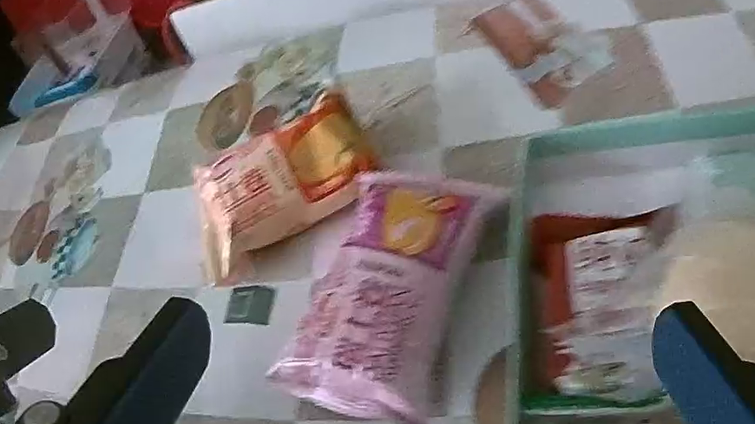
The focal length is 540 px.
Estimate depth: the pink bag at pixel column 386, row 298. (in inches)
7.1 in
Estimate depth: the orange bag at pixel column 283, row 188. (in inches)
9.1 in
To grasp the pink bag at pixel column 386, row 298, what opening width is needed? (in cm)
5.0 cm
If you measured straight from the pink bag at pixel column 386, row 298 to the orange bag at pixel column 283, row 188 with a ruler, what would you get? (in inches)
3.1 in
